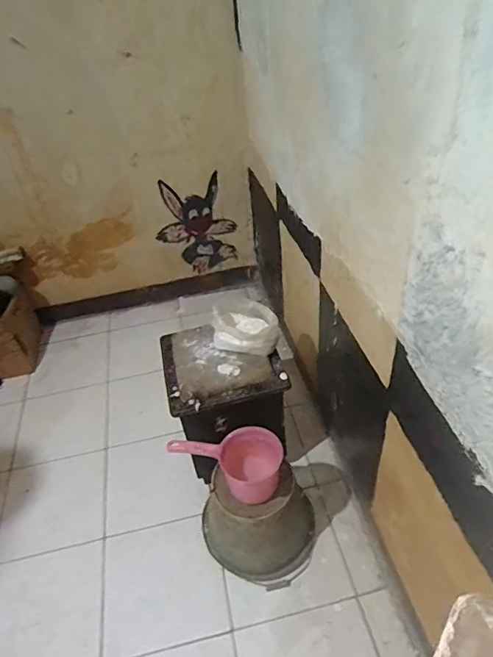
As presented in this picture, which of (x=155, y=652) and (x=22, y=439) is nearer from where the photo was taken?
(x=155, y=652)

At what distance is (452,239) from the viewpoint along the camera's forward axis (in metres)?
0.584

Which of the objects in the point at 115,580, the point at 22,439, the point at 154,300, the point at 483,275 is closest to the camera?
the point at 483,275

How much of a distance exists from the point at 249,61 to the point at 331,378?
1075 mm

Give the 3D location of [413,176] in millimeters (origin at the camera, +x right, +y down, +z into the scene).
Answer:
(225, -204, 633)

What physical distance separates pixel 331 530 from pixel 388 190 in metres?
0.912

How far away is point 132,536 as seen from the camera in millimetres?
1263

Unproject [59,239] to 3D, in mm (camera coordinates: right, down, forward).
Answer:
(-701, -336, 1773)

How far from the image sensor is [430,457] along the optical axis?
78.1cm

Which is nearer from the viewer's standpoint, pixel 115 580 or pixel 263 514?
pixel 263 514

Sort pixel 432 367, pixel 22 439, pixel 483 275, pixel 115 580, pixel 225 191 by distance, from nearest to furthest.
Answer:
pixel 483 275, pixel 432 367, pixel 115 580, pixel 22 439, pixel 225 191

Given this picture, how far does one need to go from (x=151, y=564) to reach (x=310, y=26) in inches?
49.86

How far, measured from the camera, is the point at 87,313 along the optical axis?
1956 mm

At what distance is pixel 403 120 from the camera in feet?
2.044

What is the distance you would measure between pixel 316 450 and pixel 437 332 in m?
0.849

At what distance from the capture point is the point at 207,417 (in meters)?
1.153

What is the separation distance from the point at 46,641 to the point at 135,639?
0.210m

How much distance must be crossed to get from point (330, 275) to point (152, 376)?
80.6 cm

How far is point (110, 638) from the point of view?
1.083 m

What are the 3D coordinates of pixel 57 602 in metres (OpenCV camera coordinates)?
(-0.464, 0.674, 1.159)

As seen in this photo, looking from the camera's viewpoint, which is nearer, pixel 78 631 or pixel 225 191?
pixel 78 631

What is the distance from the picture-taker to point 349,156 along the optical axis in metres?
0.848

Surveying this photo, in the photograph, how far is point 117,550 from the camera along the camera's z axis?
1.242 metres
